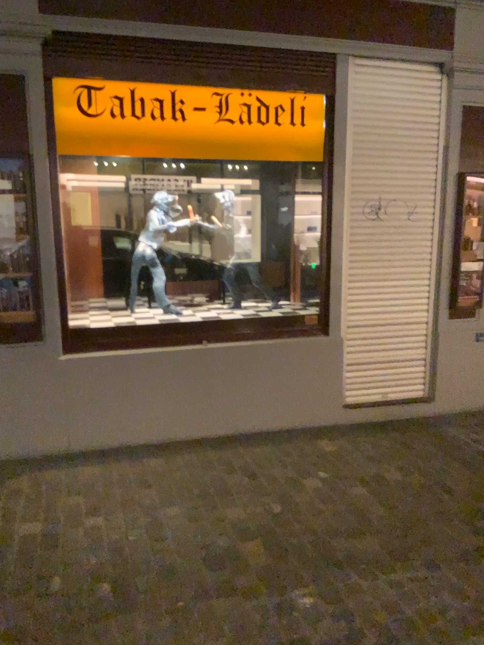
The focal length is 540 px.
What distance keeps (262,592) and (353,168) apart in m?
2.79

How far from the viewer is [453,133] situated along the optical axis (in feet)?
12.8

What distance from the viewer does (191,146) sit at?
351 cm

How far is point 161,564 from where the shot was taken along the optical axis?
7.81 ft

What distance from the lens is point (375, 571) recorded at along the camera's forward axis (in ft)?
7.75

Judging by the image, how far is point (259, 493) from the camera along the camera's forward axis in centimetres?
299

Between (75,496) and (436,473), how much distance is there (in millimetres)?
2106

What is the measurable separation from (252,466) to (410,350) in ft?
5.45

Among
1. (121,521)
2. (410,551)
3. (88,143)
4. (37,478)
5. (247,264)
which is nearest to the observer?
(410,551)

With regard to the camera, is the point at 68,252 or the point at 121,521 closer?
the point at 121,521

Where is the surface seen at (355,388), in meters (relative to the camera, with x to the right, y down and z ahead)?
(0.87, 0.55, 4.08)

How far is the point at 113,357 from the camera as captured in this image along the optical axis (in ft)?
11.3

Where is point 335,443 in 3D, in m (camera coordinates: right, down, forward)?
(0.64, 0.87, 3.66)

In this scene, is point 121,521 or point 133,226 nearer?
point 121,521

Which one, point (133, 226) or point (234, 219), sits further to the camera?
point (234, 219)

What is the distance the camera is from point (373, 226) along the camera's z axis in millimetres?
3916

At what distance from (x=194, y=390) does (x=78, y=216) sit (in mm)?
1364

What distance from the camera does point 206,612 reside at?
2.10 m

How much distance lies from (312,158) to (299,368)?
1483mm

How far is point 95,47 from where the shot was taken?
3184 millimetres

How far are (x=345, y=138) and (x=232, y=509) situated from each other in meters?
2.53

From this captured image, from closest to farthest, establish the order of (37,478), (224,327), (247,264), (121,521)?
(121,521) < (37,478) < (224,327) < (247,264)

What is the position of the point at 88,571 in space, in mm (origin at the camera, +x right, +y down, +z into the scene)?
(-659, 1108, 2318)
